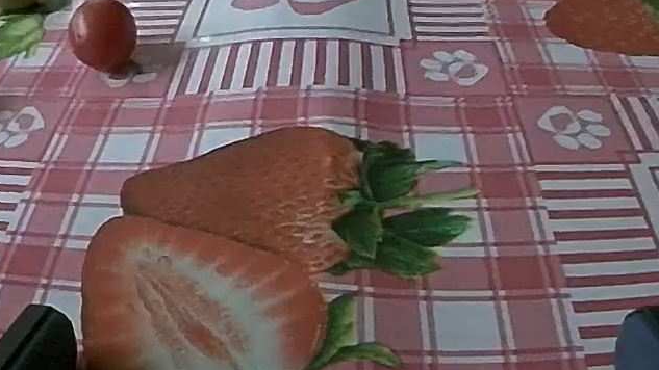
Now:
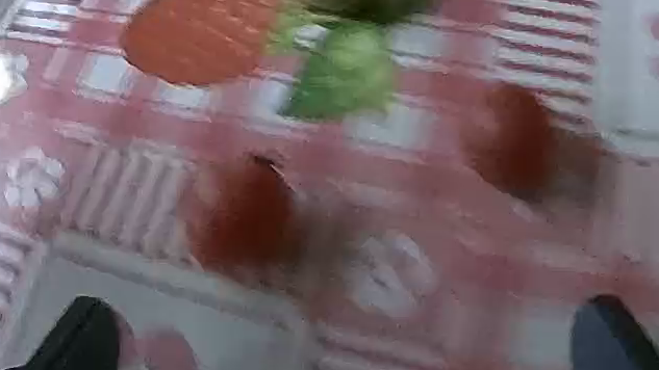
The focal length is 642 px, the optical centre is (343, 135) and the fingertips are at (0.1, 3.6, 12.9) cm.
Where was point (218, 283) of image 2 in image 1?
out of view
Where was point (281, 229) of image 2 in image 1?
out of view
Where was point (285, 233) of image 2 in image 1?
out of view
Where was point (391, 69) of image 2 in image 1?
[42, 32]
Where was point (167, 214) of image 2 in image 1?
out of view
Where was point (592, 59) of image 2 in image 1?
[186, 7]
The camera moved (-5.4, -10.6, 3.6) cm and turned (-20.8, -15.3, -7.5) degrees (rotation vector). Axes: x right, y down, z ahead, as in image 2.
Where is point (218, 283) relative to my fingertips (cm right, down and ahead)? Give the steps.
Match in image 1: out of view, so can't triangulate
Depth by eye ≈ 14.2 cm
Right of the camera ≈ -2.9 cm
Down from the camera ≈ 3.4 cm
Offset = (right, down, depth) - fingertips = (-2.9, 3.4, 14.2) - (0.1, 3.6, 12.9) = (-3.0, -0.2, 1.3) cm
Is that point where the fingertips would close? maybe
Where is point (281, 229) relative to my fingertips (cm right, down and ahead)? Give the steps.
Match in image 1: out of view, so can't triangulate
Depth by eye ≈ 13.5 cm
Right of the camera = (x - centre x) × depth / focal length = (281 - 343) × 13.5 / 642 = -1.3 cm
Down from the camera = (y - centre y) × depth / focal length = (229 - 135) × 13.5 / 642 = 2.0 cm
Offset = (right, down, depth) - fingertips = (-1.3, 2.0, 13.5) - (0.1, 3.6, 12.9) = (-1.4, -1.6, 0.6) cm
Is that point where the fingertips would close? maybe
